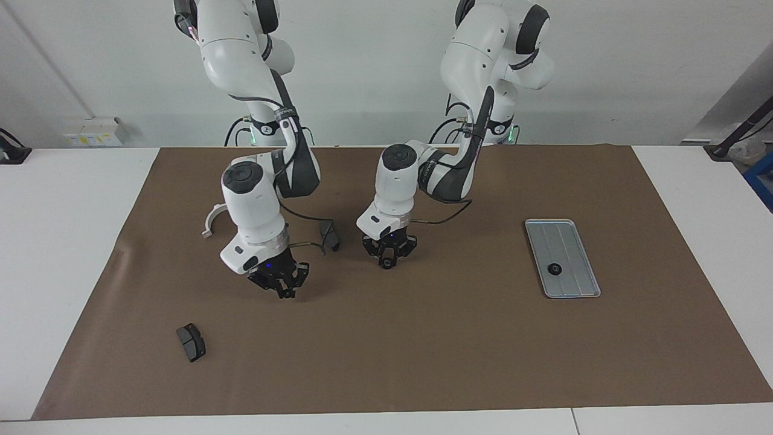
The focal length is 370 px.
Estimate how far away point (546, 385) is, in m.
0.81
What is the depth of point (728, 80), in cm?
184.3
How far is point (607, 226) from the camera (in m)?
1.07
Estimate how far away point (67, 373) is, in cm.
81.1
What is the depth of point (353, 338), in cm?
87.1
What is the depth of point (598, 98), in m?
1.90
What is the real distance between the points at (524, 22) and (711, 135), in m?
2.45
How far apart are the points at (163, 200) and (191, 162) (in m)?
0.16
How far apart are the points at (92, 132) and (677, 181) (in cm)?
250.2
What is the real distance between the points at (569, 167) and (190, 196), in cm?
118.9
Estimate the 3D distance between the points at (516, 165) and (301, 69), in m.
1.07
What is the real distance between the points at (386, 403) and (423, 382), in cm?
9.2
